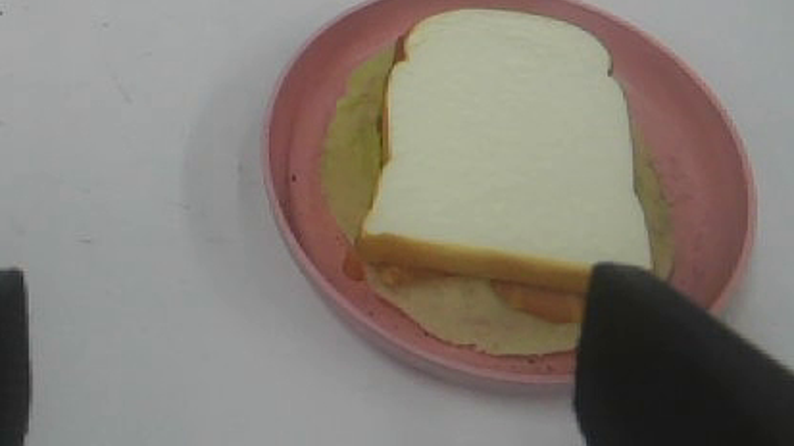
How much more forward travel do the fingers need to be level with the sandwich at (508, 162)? 237 mm
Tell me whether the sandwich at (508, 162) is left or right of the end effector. right
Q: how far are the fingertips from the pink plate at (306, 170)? 295 mm
